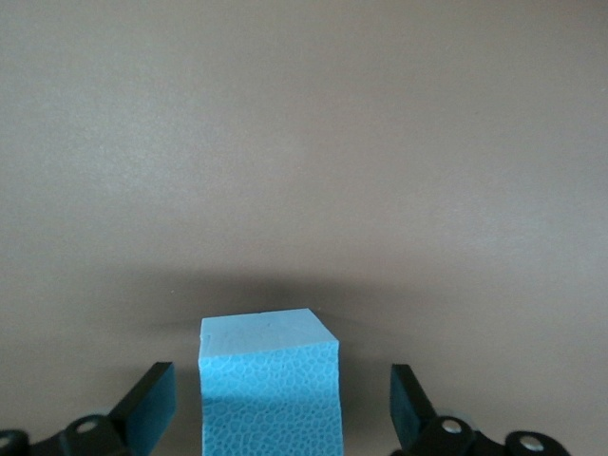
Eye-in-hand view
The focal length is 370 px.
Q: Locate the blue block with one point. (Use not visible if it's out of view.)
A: (268, 379)
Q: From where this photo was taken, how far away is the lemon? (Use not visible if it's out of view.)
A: not visible
